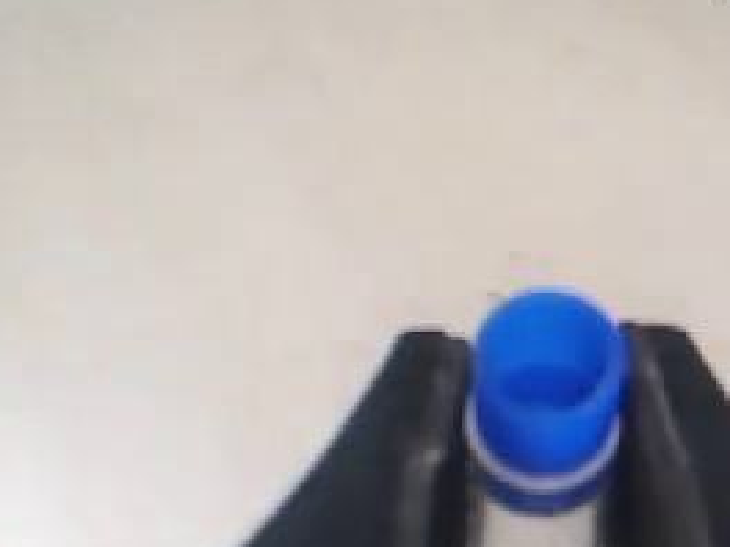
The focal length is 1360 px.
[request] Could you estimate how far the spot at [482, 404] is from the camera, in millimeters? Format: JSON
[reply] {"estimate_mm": 106}
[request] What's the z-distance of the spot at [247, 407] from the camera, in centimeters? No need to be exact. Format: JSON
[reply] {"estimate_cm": 41}
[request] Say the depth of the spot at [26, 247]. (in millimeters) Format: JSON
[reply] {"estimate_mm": 461}
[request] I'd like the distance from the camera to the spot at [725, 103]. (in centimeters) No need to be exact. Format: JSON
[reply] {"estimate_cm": 53}
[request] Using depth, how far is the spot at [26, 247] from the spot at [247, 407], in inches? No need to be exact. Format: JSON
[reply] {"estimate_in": 4}
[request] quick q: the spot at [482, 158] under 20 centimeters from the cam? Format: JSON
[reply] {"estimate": false}
